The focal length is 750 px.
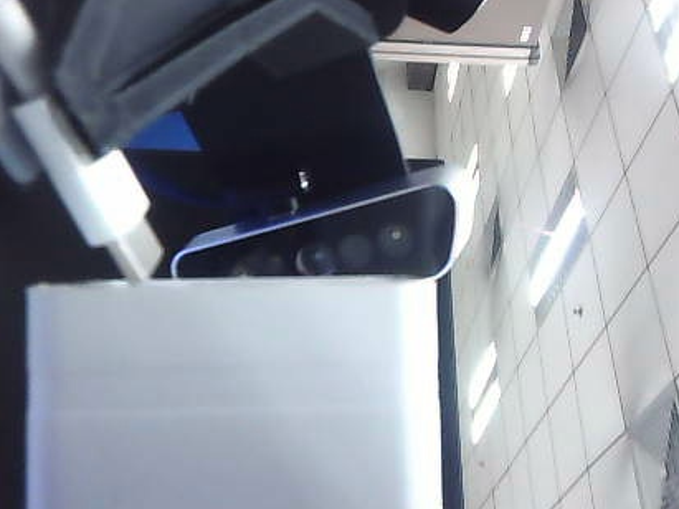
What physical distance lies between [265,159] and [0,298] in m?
0.393

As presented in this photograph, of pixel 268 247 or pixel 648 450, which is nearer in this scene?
pixel 268 247

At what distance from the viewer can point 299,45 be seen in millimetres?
133

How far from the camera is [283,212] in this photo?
19.2 centimetres

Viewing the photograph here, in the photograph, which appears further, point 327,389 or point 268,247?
point 268,247

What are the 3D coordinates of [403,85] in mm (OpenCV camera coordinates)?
(530, -1393, 6147)

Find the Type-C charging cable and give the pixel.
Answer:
[60,161]

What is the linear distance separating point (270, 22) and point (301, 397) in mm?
68

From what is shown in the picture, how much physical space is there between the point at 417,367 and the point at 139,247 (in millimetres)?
36

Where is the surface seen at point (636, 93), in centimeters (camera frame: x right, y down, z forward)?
(156.3, -84.9, 397.7)

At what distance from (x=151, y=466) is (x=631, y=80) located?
4.382 m

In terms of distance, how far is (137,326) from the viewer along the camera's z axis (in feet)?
0.254

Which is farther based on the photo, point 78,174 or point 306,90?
point 306,90

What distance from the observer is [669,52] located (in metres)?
3.715

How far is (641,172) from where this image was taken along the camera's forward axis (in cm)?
389.1

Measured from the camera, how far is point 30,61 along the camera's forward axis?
83mm

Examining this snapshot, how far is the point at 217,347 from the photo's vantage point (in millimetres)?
77

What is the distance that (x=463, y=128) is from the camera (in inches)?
249.42
